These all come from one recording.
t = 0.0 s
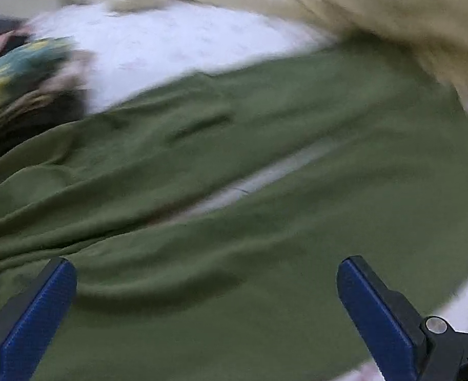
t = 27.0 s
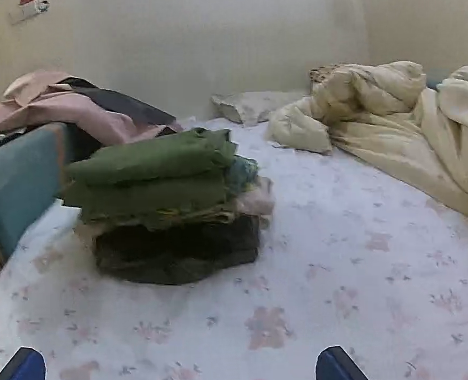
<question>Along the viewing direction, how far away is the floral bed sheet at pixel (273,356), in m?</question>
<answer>0.342 m.</answer>
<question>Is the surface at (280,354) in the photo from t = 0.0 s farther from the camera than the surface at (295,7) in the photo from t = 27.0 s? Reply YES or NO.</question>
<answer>NO.</answer>
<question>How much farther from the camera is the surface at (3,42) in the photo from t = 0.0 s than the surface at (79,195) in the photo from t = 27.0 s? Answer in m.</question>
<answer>0.245 m.</answer>
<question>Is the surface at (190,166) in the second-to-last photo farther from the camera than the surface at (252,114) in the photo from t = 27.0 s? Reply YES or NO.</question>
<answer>NO.</answer>
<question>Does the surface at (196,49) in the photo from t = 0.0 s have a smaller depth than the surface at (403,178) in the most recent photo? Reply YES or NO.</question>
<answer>YES.</answer>
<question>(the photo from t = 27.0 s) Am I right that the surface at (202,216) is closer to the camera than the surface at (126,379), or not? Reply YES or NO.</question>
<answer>NO.</answer>
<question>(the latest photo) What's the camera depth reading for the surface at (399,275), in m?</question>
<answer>0.443 m.</answer>
